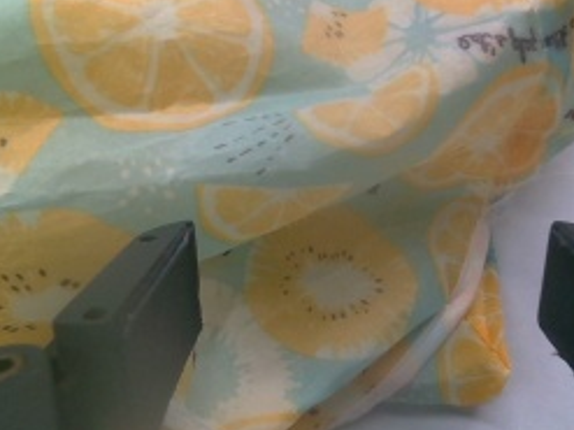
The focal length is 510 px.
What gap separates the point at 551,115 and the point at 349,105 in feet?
0.212

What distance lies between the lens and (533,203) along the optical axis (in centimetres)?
20.6

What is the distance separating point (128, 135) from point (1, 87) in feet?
0.085

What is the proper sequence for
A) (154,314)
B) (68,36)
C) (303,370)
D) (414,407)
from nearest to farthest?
(154,314) < (68,36) < (303,370) < (414,407)

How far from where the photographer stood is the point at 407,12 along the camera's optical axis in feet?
0.410

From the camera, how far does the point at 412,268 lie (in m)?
0.144

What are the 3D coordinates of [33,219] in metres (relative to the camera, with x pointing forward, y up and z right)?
(0.104, -0.001, -0.050)

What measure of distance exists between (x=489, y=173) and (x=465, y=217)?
0.015 metres

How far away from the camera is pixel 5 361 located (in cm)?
6.6

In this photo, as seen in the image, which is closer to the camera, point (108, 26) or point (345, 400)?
point (108, 26)

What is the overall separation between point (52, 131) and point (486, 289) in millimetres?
131

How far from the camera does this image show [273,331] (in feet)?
0.456

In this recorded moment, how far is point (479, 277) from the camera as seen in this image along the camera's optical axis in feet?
0.505

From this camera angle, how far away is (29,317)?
93mm

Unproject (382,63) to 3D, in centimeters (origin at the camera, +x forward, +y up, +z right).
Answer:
(12.0, 3.6, 2.3)

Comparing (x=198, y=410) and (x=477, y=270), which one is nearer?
(x=198, y=410)

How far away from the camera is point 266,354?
5.38 inches

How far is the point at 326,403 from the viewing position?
0.474 ft

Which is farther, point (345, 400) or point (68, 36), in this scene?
point (345, 400)

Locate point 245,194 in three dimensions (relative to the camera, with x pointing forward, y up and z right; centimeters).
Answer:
(10.3, 0.4, -0.8)

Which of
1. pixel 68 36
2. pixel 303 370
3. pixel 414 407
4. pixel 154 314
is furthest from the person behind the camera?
pixel 414 407

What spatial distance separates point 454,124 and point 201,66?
2.38 inches

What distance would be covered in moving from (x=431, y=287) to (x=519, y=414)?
5.1cm
